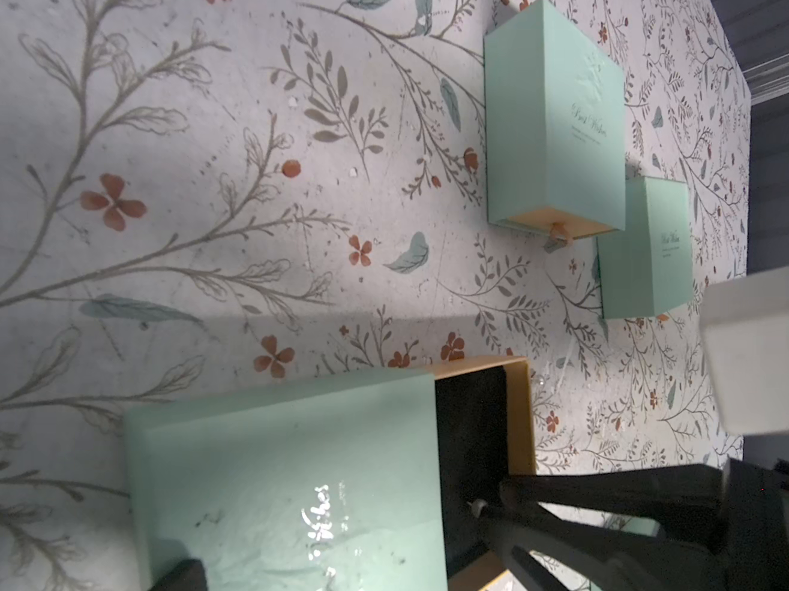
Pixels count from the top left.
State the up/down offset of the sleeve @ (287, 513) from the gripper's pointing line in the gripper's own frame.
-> 0.005 m up
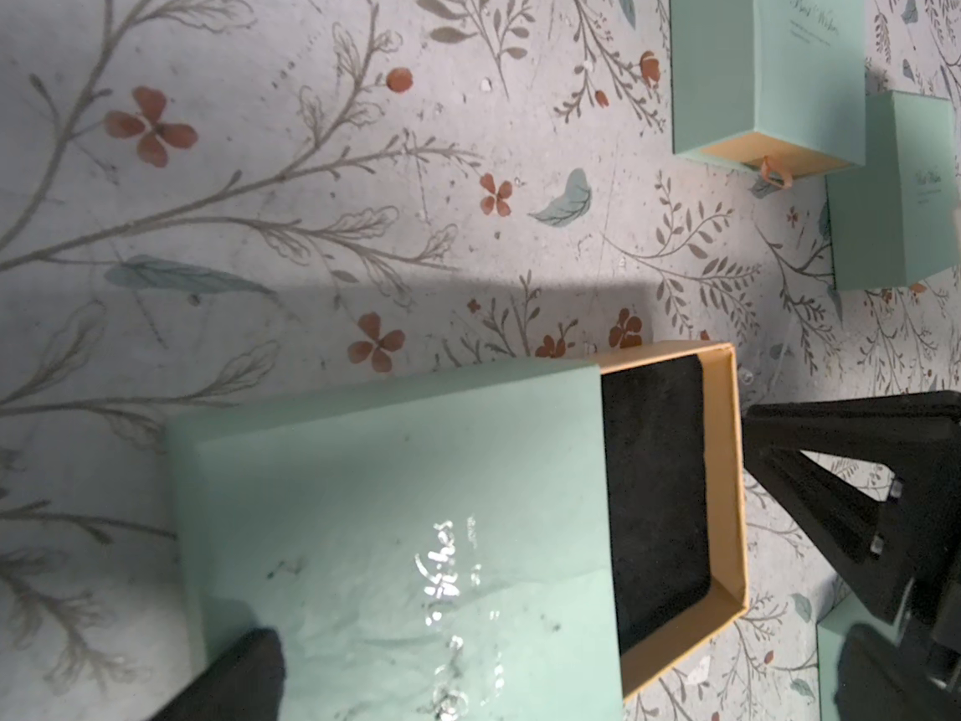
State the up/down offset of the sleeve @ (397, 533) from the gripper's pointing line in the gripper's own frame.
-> 0.013 m up
